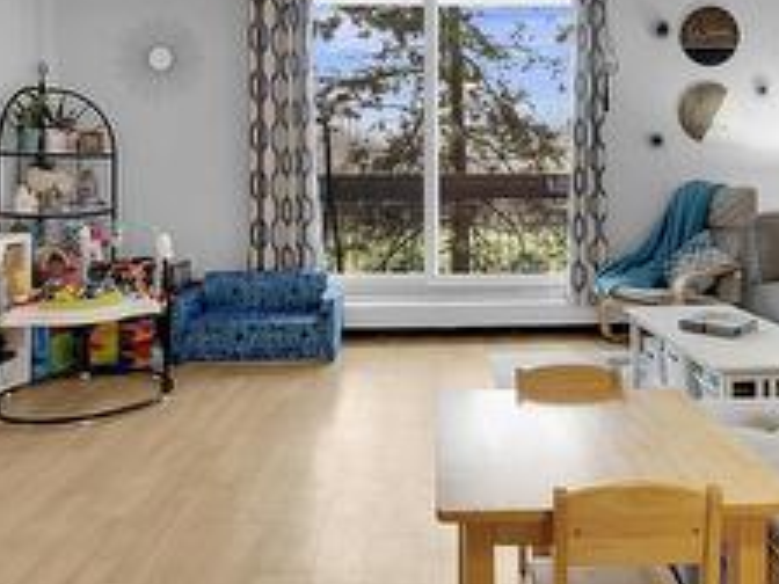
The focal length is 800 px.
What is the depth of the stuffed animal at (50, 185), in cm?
458.6
